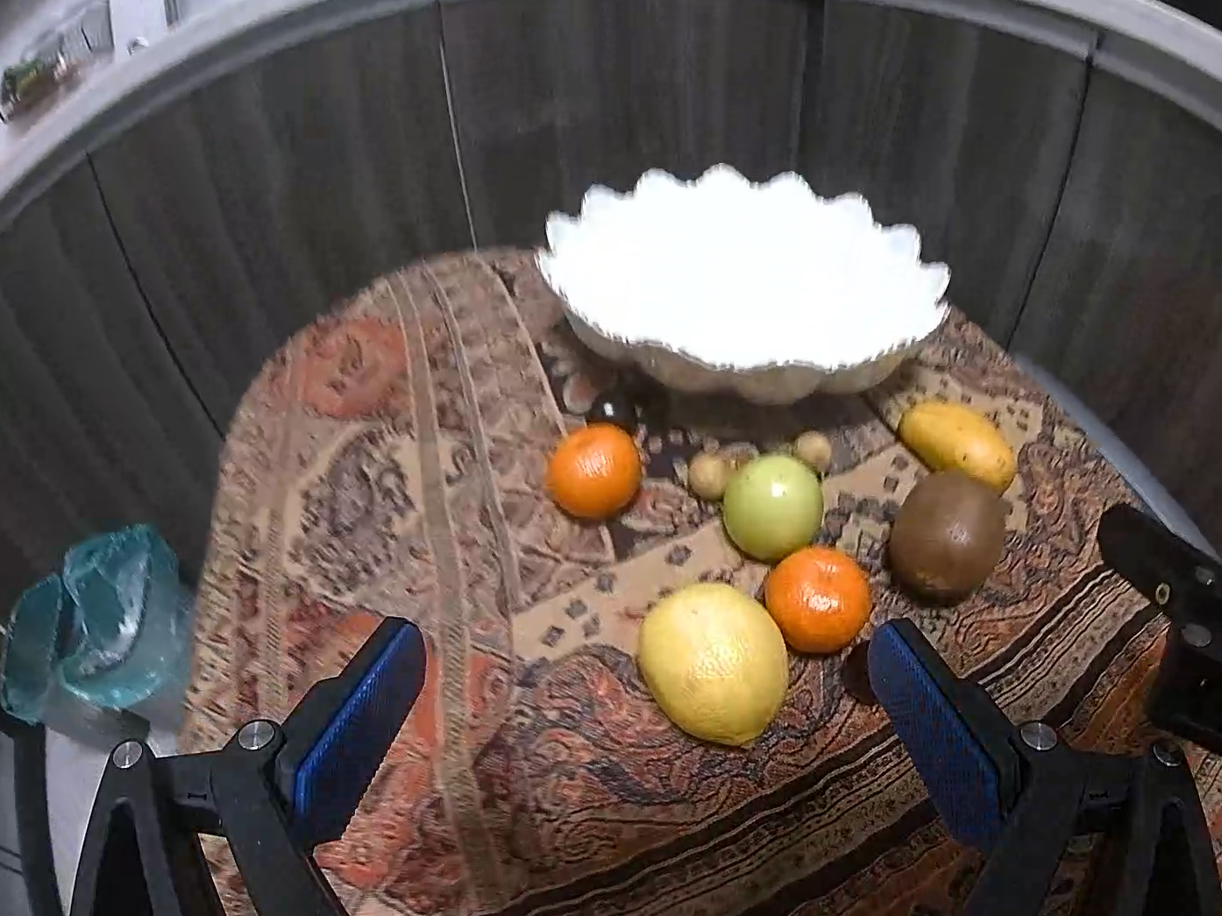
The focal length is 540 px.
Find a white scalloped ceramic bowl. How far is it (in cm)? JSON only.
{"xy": [719, 282], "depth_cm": 40.8}
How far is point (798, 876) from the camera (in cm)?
15.4
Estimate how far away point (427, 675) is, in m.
0.211
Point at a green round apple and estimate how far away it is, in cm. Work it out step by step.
Pixel: (772, 503)
Endpoints: (722, 508), (822, 508)
Size in pixels = 822 - 722 = 100 px
Real size ~ 4.6 cm
Distance = focal length * real size / size in pixels = 540 * 4.6 / 100 = 24.8 cm
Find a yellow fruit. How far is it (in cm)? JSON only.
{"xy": [714, 662], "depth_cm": 17.2}
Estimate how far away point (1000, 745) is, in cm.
6.1
